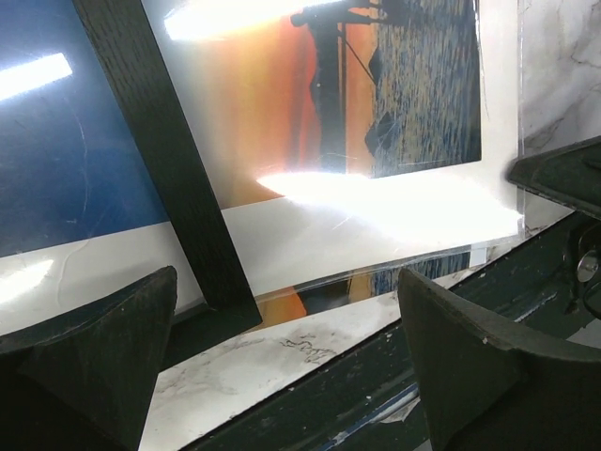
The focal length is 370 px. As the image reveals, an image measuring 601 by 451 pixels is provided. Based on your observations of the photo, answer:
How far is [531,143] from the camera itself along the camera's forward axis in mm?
253

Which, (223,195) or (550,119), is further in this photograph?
(550,119)

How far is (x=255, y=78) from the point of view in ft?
0.54

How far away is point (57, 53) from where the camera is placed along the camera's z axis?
125 mm

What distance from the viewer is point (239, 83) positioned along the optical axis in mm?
163

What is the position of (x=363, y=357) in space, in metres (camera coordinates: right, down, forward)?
(0.040, 0.086, 0.247)

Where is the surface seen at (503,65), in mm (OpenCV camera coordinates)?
(122, -100, 222)

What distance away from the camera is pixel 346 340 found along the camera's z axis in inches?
9.25

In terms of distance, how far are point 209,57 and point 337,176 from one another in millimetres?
83

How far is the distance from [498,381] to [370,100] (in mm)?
153

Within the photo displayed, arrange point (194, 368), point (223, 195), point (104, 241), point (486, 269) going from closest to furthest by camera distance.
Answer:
point (104, 241) → point (223, 195) → point (194, 368) → point (486, 269)

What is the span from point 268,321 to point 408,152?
12.4 centimetres

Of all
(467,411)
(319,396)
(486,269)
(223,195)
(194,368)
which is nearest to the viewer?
(467,411)

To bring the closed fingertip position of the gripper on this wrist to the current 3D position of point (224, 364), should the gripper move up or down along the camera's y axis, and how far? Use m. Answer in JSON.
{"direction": "down", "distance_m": 0.055}

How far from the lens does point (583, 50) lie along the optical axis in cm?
24.8

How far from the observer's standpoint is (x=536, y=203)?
0.27 metres

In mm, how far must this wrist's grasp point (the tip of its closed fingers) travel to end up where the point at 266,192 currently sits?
51

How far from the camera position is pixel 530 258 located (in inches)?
11.40

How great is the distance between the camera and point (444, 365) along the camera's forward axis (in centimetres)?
10.1

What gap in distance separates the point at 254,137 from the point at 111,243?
0.08 metres

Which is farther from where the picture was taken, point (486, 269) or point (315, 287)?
point (486, 269)

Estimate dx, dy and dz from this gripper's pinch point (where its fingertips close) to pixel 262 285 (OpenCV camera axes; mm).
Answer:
(-15, 11, 47)

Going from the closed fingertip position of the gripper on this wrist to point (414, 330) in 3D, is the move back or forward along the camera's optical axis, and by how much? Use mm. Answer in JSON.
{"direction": "back", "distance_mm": 22}

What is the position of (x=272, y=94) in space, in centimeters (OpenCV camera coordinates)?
(-1.4, -6.3, 17.0)

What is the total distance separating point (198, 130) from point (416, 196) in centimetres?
13.2

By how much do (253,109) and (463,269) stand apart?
185 millimetres

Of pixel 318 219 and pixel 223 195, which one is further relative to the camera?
pixel 318 219
